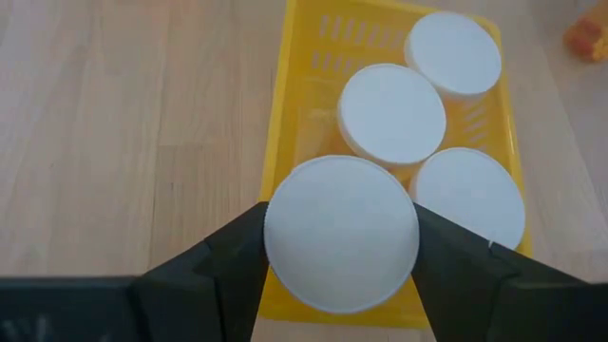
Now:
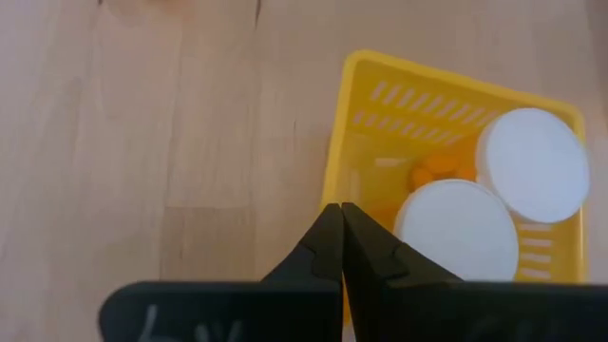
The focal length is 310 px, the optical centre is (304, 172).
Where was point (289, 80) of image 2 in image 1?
[262, 42]
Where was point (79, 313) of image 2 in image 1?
[81, 239]
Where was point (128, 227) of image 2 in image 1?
[125, 164]
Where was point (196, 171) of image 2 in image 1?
[184, 116]
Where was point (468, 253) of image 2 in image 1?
[413, 118]
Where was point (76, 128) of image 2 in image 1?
[79, 87]
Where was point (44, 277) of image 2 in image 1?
[50, 209]
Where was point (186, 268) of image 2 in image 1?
[178, 197]
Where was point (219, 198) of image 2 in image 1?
[206, 137]
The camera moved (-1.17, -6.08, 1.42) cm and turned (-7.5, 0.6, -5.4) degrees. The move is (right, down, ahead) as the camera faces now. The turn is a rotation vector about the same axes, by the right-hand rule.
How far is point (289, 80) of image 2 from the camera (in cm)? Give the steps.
Same point in image 1: (262, 42)
Lens distortion: small
Corrected for the turn = (262, 42) rotated by (7.5, -0.6, 5.4) degrees = (271, -13)
Parallax in y = -13 − 80 = -93 px
Pixels from centre = -13 − 172 = -185 px
Depth = (focal length × move down − pixels from centre × move ahead) ÷ parallax = (310 × (-6.08) − (-185) × 1.42) ÷ (-93) = (-1884.8 − (-262.7)) ÷ (-93) = -1622.1 ÷ (-93) = 17.4 cm
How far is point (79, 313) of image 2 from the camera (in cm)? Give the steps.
Same point in image 1: (81, 239)
Lens distortion: small
Corrected for the turn = (81, 239) rotated by (7.5, -0.6, 5.4) degrees = (76, 177)
Parallax in y = 177 − 313 = -136 px
Pixels from centre = 177 − 172 = 5 px
Depth = (focal length × move down − pixels from centre × move ahead) ÷ parallax = (310 × (-6.08) − 5 × 1.42) ÷ (-136) = (-1884.8 − 7.1) ÷ (-136) = -1891.9 ÷ (-136) = 13.9 cm
